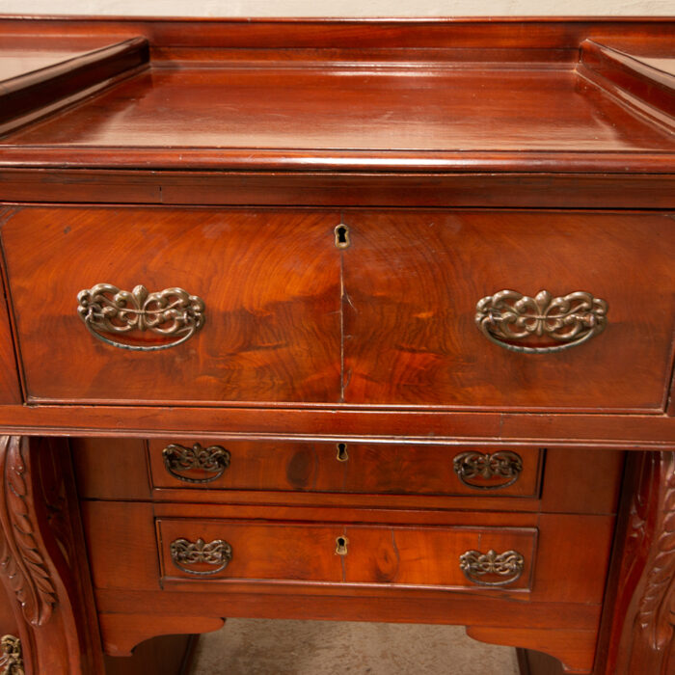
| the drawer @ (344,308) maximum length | 25 inches |
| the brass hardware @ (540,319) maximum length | 5 inches |
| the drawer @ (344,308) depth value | 40 inches |
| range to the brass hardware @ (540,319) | 40 inches |
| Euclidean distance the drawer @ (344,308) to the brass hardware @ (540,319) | 7 inches |
